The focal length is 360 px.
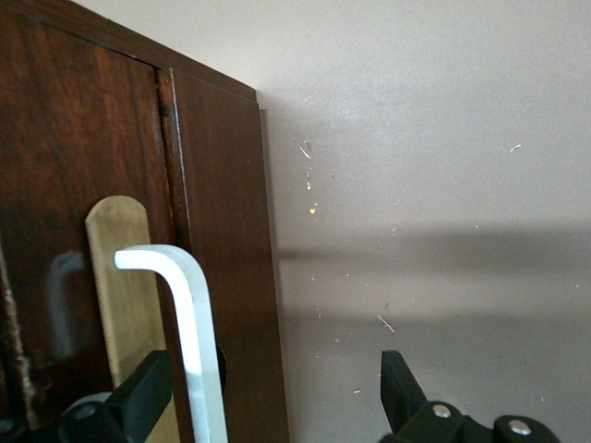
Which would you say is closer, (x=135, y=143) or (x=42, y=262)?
(x=42, y=262)

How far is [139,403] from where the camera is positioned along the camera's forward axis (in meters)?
0.12

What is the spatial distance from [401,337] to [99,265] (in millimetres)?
216

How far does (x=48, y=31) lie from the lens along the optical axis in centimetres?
11.8

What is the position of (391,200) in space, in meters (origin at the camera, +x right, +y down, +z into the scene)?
(0.066, -0.018, 0.255)

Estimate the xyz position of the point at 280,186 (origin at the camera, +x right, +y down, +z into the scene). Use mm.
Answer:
(-14, -30, 278)

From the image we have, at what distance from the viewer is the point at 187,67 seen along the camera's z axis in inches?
7.44

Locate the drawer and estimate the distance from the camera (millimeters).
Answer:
(102, 231), 132 millimeters

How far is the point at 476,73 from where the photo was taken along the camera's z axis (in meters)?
0.23

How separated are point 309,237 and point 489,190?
13.0 cm

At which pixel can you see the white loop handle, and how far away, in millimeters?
(189,323), 132 millimeters

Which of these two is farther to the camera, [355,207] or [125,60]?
[355,207]

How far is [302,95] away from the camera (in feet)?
0.86

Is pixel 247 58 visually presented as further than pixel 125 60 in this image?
Yes

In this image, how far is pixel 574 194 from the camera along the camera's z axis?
0.22 meters

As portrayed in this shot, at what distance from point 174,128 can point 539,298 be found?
0.25 meters

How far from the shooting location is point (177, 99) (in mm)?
174

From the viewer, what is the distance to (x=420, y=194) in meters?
0.25

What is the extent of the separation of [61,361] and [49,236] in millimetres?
41
